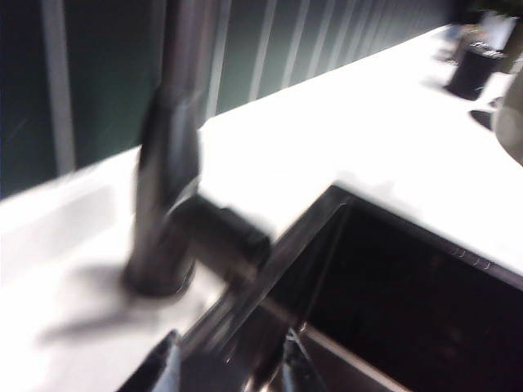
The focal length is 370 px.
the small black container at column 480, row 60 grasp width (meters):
0.06
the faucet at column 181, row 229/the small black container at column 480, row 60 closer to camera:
faucet
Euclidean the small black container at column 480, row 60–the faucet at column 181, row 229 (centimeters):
81
